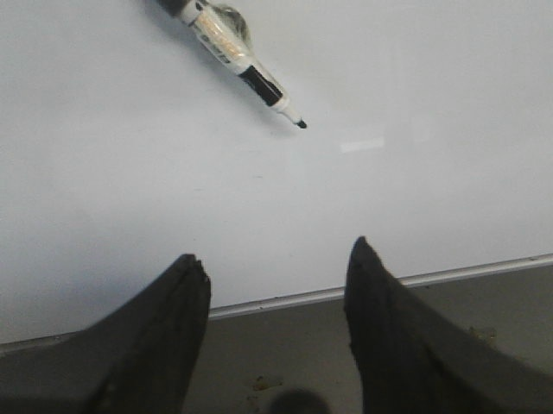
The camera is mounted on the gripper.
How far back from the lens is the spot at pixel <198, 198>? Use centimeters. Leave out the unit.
33.7

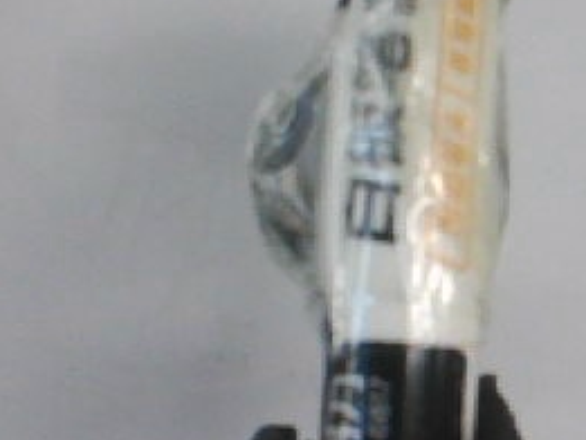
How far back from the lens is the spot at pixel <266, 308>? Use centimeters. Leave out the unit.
21.8

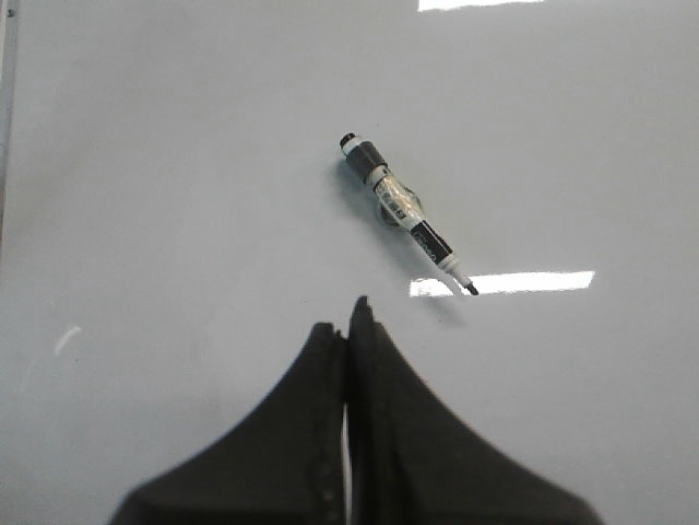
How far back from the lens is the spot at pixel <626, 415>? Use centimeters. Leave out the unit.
34.7

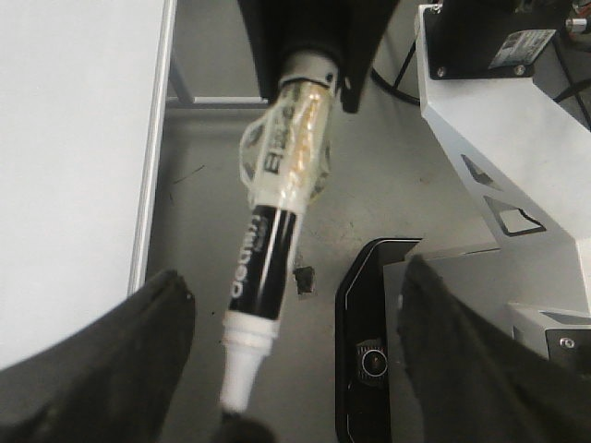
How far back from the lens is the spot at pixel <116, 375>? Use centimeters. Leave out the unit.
8.0

